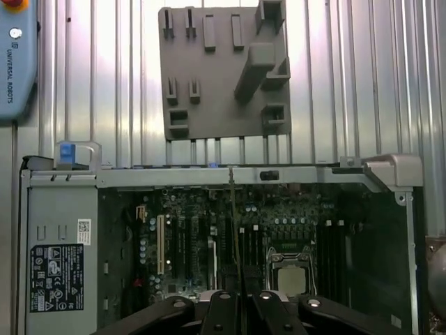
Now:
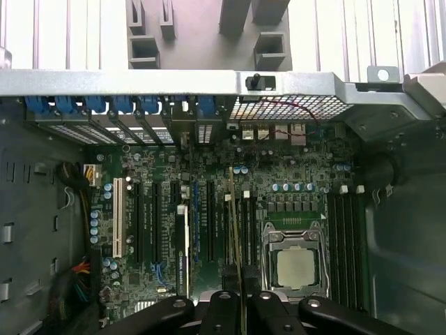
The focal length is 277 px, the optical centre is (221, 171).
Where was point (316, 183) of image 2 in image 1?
[308, 217]
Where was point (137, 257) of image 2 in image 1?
[174, 273]
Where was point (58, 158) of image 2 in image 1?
[123, 206]
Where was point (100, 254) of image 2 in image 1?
[147, 271]
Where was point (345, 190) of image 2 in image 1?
[329, 224]
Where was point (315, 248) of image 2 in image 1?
[306, 267]
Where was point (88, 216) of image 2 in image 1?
[138, 243]
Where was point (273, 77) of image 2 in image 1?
[277, 172]
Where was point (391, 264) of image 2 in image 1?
[361, 280]
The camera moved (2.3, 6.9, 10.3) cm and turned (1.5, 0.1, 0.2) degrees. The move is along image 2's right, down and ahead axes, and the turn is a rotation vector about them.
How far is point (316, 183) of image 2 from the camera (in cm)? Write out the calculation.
Same point in image 1: (308, 217)
Lens distortion: small
Corrected for the turn = (308, 217) rotated by (-1.5, -0.1, -0.2) degrees = (308, 224)
Shift in y = 224 - 183 = 41 px
Pixels from centre = 224 - 171 = 53 px
Depth = (focal length * move down - pixels from centre * move ahead) / shift = (277 * 6.9 - 53 * 10.3) / 41 = (1911.3 - 545.9) / 41 = 1365.4 / 41 = 33.3 cm
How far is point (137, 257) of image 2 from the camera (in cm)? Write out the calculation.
Same point in image 1: (174, 273)
Lens distortion: small
Corrected for the turn = (174, 273) rotated by (-1.5, -0.1, -0.2) degrees = (173, 282)
Shift in x = 173 - 137 = 36 px
Pixels from centre = 173 - 221 = -48 px
Depth = (focal length * move right - pixels from centre * move ahead) / shift = (277 * 2.3 - (-48) * 10.3) / 36 = (637.1 - (-494.4)) / 36 = 1131.5 / 36 = 31.4 cm
